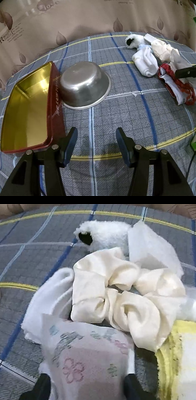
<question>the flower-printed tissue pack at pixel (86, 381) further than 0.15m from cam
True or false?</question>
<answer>False.</answer>
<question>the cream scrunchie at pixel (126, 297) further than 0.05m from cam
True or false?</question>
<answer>True.</answer>
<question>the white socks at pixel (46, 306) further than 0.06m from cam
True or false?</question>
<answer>True.</answer>
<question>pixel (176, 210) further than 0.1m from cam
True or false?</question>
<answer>True.</answer>
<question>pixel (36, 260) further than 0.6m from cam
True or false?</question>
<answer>False.</answer>
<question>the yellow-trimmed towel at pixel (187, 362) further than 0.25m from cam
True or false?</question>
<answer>False.</answer>
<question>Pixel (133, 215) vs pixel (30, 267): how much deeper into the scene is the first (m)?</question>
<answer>0.047</answer>
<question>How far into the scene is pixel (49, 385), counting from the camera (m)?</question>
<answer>0.094</answer>
